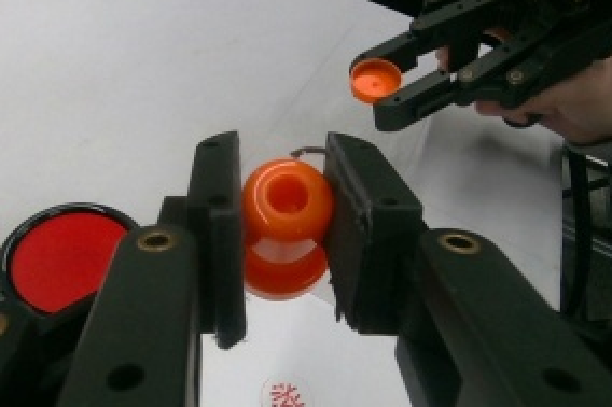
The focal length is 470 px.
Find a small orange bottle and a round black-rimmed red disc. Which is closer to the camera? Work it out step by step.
Small orange bottle: pixel (285, 188), depth ≈ 10.1 cm
Round black-rimmed red disc: pixel (57, 250), depth ≈ 21.5 cm
Depths: 10.1 < 21.5
Closer to the camera: small orange bottle
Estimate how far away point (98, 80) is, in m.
0.315
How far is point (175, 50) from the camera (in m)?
0.354
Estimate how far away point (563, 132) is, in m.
0.299
